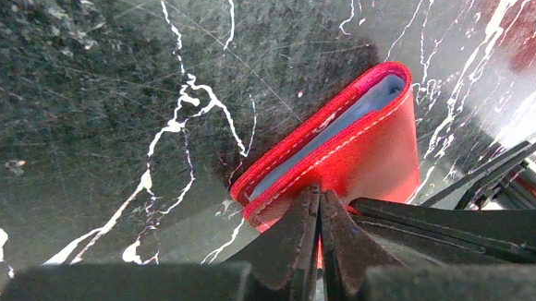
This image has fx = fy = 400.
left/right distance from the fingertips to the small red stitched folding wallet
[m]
Roughly 0.011 meters to the right.

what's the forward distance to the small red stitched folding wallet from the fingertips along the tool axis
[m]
0.007 meters in the pointing direction.

